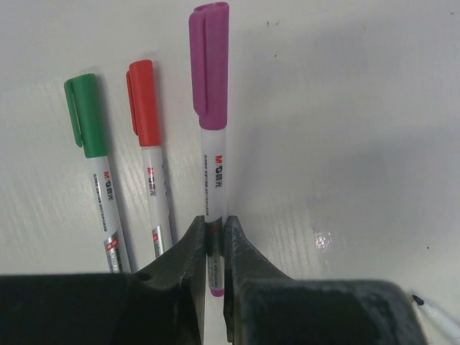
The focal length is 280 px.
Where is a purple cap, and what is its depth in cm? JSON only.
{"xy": [208, 21], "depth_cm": 8.2}
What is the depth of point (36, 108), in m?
0.14
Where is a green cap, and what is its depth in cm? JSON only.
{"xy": [82, 95], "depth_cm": 13.4}
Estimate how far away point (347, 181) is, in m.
0.15
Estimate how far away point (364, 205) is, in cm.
15.7
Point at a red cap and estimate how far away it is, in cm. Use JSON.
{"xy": [139, 75], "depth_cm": 13.4}
